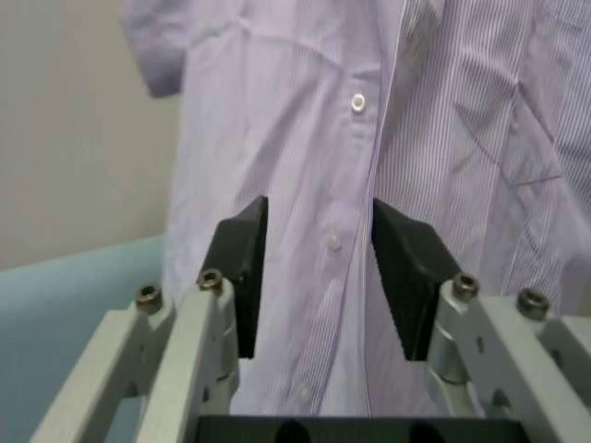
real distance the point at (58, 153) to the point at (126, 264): 21.3 centimetres
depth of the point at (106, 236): 58.8 centimetres
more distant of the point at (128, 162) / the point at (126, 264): The point at (128, 162)
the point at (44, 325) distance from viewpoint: 39.4 centimetres
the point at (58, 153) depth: 53.2 centimetres
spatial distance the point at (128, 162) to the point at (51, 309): 27.0 centimetres
